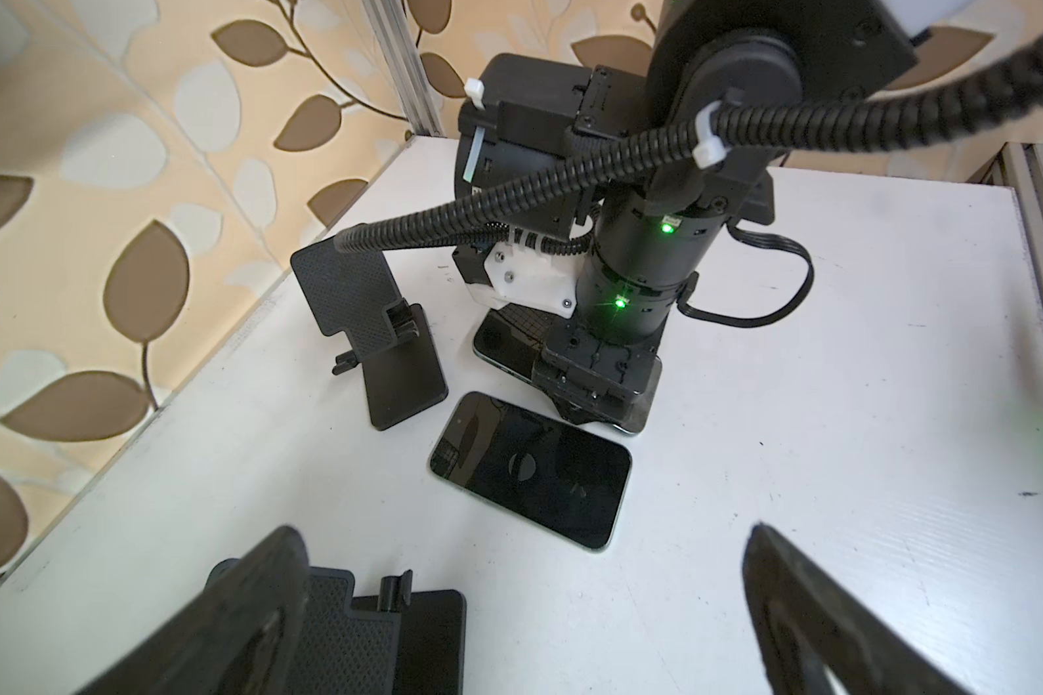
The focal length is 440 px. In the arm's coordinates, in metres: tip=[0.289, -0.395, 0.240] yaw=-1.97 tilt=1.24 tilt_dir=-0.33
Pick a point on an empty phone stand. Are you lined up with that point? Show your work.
Empty phone stand: pixel (375, 344)
Where the gripper would land, going straight down: (604, 680)
Error right in the picture ≈ -0.153 m
Error up in the picture ≈ 0.199 m
Picture right, in the arm's axes = (cos(yaw), sin(yaw)) = (cos(-1.97), sin(-1.97)) = (-0.389, -0.921)
Picture up, in the arm's axes = (-sin(yaw), cos(yaw)) = (0.921, -0.389)
Move = error right × picture right + error up × picture up = -0.153 × (-0.389, -0.921) + 0.199 × (0.921, -0.389) = (0.243, 0.064) m
Target = tip + move = (0.289, -0.395) + (0.243, 0.064) = (0.532, -0.331) m
Length of the move = √(0.243² + 0.064²) = 0.251 m
Lined up (within 0.02 m)? 0.251 ≥ 0.02, so no
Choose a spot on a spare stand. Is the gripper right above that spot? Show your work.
Spare stand: pixel (367, 630)
Where the gripper would land, going straight down: (604, 680)
Error right in the picture ≈ -0.115 m
Error up in the picture ≈ 0.017 m
Picture right, in the arm's axes = (cos(yaw), sin(yaw)) = (cos(-1.97), sin(-1.97)) = (-0.389, -0.921)
Picture up, in the arm's axes = (-sin(yaw), cos(yaw)) = (0.921, -0.389)
Move = error right × picture right + error up × picture up = -0.115 × (-0.389, -0.921) + 0.017 × (0.921, -0.389) = (0.060, 0.099) m
Target = tip + move = (0.289, -0.395) + (0.060, 0.099) = (0.349, -0.296) m
Length of the move = √(0.060² + 0.099²) = 0.116 m
Lined up (within 0.02 m)? 0.116 ≥ 0.02, so no
